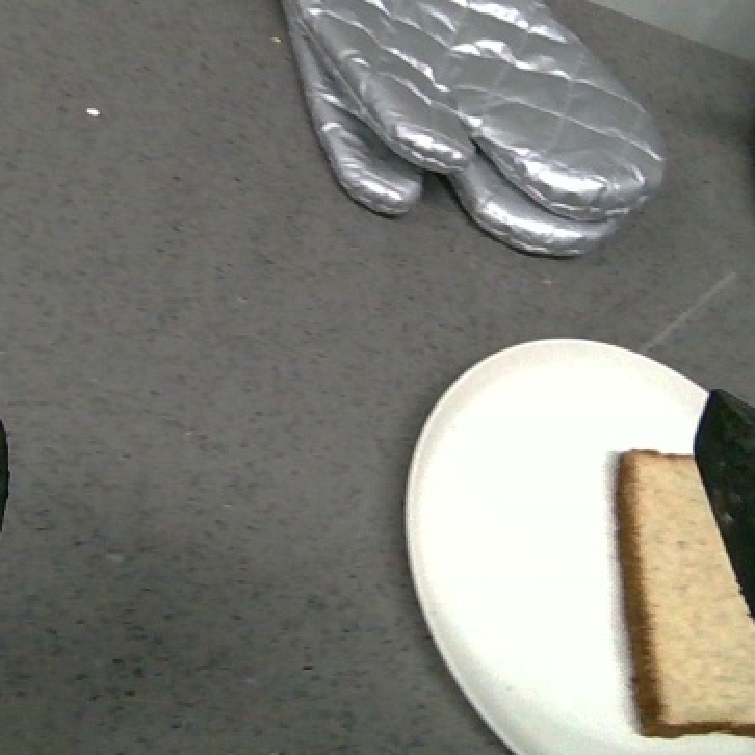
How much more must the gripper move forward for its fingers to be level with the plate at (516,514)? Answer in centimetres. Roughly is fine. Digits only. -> 16
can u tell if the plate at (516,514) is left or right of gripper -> right
